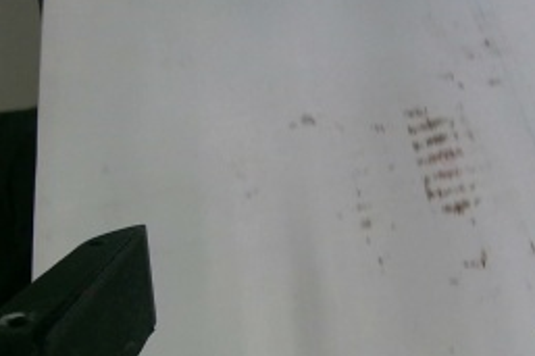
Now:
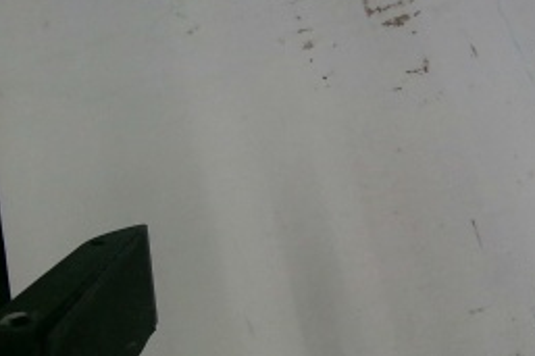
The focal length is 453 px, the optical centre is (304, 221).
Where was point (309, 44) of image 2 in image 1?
[367, 224]
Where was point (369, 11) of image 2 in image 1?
[430, 194]
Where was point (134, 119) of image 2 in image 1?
[180, 285]
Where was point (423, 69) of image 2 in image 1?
[481, 264]
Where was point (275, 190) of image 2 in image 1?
out of view
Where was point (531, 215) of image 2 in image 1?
out of view
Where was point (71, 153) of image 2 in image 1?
hidden
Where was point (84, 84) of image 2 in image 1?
hidden
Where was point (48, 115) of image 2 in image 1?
hidden
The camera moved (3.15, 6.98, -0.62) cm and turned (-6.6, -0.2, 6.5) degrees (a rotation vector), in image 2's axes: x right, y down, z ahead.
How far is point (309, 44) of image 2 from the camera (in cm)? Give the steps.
In image 1: (367, 224)
Lens distortion: small
Corrected for the turn = (367, 224) rotated by (6.6, 0.2, -6.5) degrees = (366, 164)
Shift in y = 164 - 44 = 120 px
Pixels from centre = 164 - 221 = -57 px
Depth = (focal length × move down - pixels from centre × move ahead) / shift = (453 × 6.98 - (-57) × (-0.62)) / 120 = (3161.94 - 35.34) / 120 = 3126.6 / 120 = 26.1 cm
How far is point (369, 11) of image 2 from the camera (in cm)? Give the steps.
In image 1: (430, 194)
Lens distortion: small
Corrected for the turn = (430, 194) rotated by (6.6, 0.2, -6.5) degrees = (427, 127)
Shift in y = 127 - 11 = 116 px
Pixels from centre = 127 - 221 = -94 px
Depth = (focal length × move down - pixels from centre × move ahead) / shift = (453 × 6.98 - (-94) × (-0.62)) / 116 = (3161.94 - 58.28) / 116 = 3103.66 / 116 = 26.8 cm
